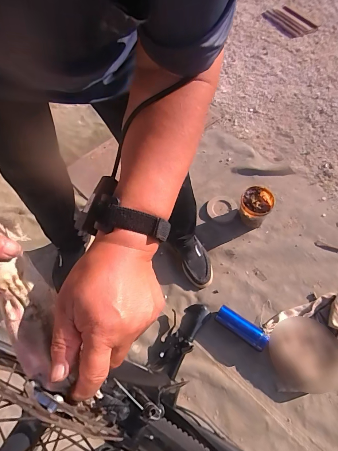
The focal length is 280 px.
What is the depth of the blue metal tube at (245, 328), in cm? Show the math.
Edges: (218, 310), (267, 344)
Physical size ≈ 19.3 cm
Apparent size = √((267 − 218)² + (344 − 310)²) = 60 px
Depth = focal length × physical size / apparent size = 280 × 19.3 / 60 = 90.1 cm
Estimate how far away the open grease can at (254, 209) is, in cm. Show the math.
Edges: (256, 185), (256, 228)
Physical size ≈ 16.7 cm
Apparent size = 228 − 185 = 43 px
Depth = focal length × physical size / apparent size = 280 × 16.7 / 43 = 108.7 cm
